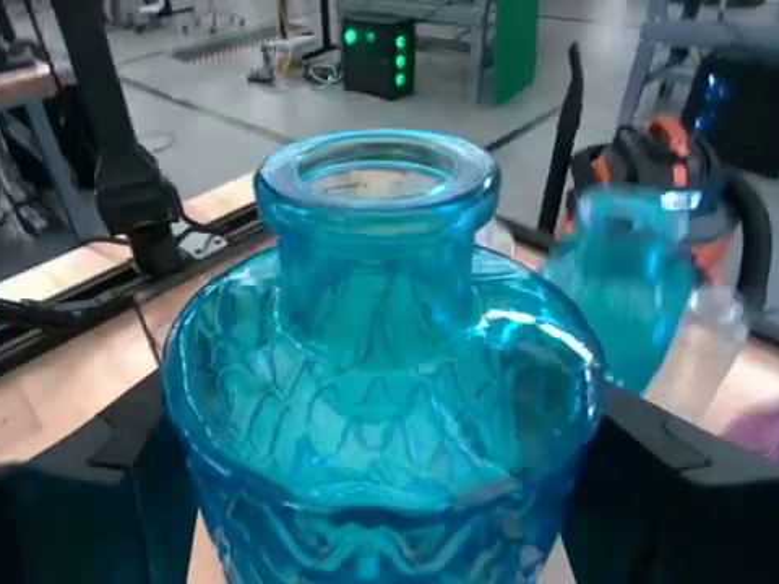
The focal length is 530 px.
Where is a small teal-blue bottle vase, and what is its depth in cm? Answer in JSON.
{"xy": [383, 365], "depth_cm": 6.8}
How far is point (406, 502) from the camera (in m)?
0.061
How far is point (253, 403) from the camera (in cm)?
6.8
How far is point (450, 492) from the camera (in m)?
0.061
